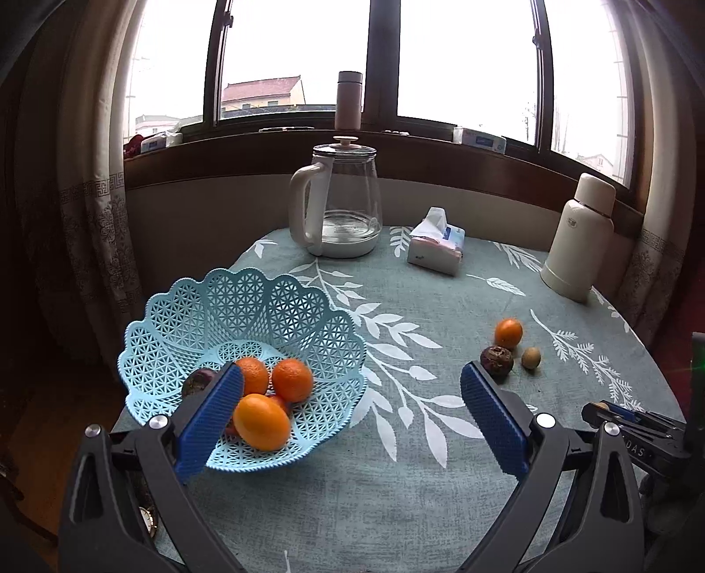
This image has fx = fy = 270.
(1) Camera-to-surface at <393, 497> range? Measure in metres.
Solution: 0.154
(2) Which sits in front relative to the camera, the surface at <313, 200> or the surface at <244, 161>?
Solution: surface at <313, 200>
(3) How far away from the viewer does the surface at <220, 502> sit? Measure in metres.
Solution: 0.132
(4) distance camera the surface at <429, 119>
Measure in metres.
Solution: 0.665
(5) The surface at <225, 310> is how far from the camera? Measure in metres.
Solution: 0.278
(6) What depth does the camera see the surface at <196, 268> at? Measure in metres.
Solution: 0.785
